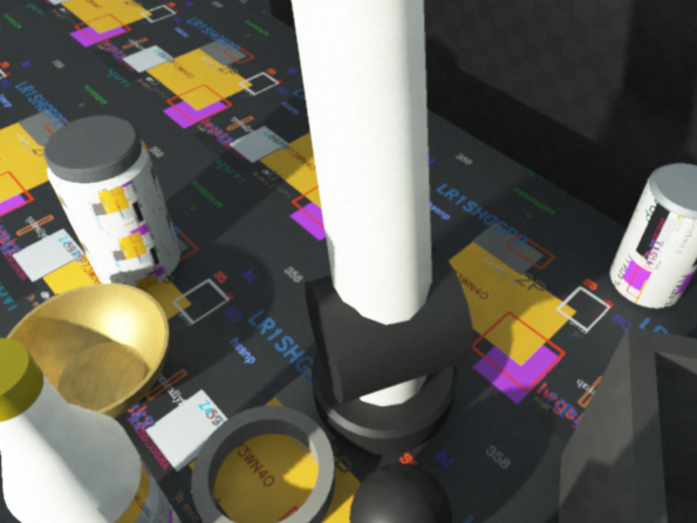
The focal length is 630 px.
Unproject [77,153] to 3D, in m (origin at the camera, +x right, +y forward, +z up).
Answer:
(-0.205, 0.491, 0.083)

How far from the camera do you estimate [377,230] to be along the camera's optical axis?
358 mm

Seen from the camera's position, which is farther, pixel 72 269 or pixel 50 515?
pixel 72 269

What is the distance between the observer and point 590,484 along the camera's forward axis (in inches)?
14.53

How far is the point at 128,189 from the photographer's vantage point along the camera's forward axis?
0.50m

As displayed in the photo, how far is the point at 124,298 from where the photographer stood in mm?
537

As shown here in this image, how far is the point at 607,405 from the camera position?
1.186 ft

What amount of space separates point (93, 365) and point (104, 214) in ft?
0.41

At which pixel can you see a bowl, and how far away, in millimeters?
[97,345], 546 millimeters

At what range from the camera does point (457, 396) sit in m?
0.51

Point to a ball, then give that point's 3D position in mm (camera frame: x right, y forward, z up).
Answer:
[401,518], at (32, 386, -154)

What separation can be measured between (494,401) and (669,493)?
0.14 meters

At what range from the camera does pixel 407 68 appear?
310 millimetres

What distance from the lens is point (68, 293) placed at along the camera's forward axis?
1.731ft

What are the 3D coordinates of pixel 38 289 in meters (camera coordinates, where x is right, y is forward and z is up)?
(-0.280, 0.594, -0.024)

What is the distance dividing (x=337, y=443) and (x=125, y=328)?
0.672 feet

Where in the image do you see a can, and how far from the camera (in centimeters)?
[670,233], 48.8 centimeters

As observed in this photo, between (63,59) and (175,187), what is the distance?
317 mm

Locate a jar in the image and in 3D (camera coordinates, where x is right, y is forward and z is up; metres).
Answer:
[113, 199], at (-0.182, 0.501, 0.048)
